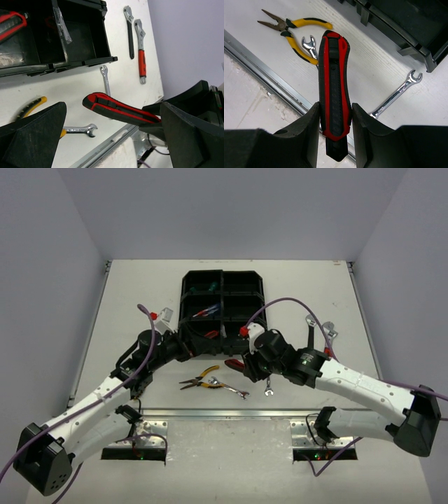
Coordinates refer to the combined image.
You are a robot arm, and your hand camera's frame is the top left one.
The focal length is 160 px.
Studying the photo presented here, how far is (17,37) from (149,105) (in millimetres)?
254

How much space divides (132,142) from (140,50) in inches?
13.05

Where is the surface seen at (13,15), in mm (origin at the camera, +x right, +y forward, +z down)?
(-148, 241, -102)

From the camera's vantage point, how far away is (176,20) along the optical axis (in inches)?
27.46

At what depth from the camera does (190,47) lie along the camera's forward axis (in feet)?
2.248

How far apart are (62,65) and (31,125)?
151 mm

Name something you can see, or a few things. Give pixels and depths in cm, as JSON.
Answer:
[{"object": "knife", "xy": [117, 111], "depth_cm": 25.8}]

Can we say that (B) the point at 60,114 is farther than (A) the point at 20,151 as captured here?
Yes

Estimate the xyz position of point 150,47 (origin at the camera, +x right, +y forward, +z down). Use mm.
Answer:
(168, 681, -162)

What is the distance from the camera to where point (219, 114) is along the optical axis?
0.198 meters

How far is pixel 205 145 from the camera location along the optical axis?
0.070m

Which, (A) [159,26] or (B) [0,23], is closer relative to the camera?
(B) [0,23]

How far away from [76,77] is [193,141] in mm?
301

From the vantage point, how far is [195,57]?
0.680 meters

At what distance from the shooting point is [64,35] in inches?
9.43

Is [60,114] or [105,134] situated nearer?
[60,114]

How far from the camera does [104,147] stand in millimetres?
403

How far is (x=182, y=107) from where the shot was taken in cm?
25.4
